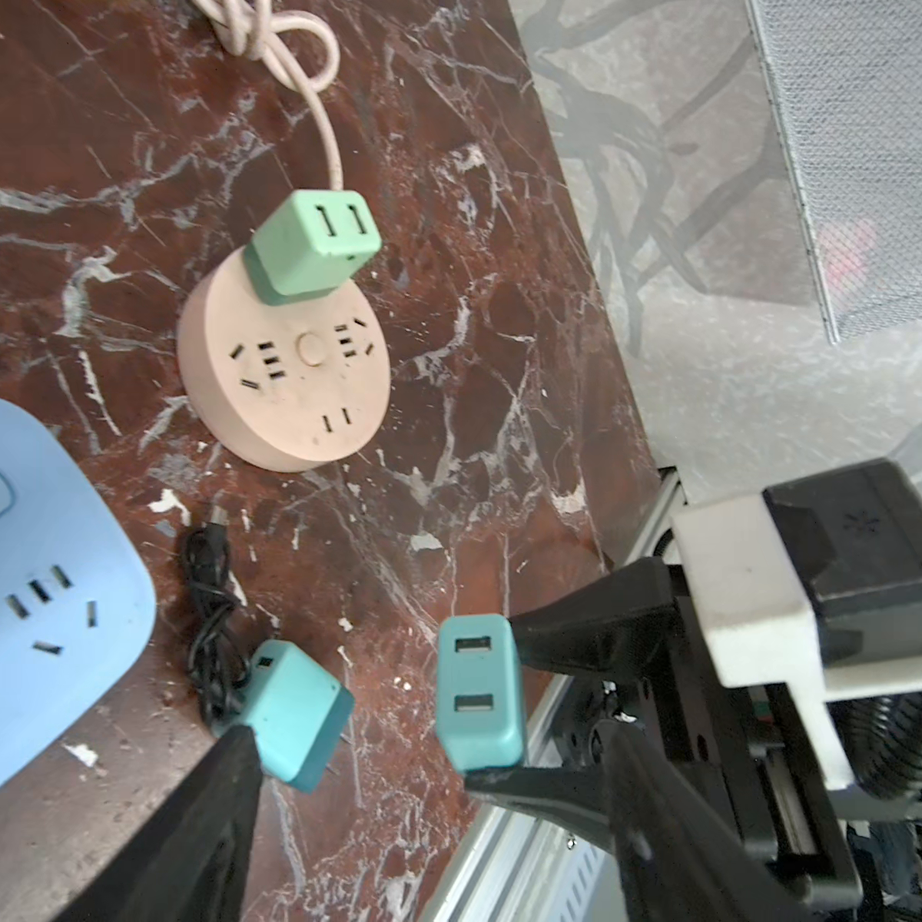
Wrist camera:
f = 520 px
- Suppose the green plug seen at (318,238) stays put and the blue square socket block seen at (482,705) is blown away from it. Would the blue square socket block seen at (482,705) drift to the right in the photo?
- yes
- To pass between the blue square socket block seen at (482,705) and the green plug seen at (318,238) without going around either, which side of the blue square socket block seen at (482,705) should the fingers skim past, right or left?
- left
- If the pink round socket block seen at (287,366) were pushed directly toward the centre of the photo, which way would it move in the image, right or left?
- right
